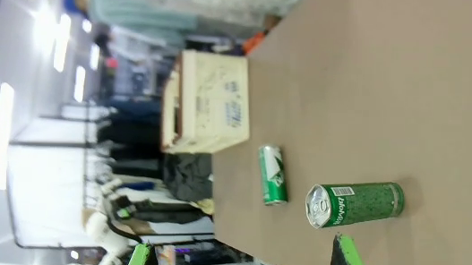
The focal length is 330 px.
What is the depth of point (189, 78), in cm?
85.9
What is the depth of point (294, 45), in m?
0.690
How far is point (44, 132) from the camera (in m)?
2.288
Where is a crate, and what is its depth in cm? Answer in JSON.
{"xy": [206, 93], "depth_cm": 87.8}
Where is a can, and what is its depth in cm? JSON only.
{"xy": [333, 205], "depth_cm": 35.2}
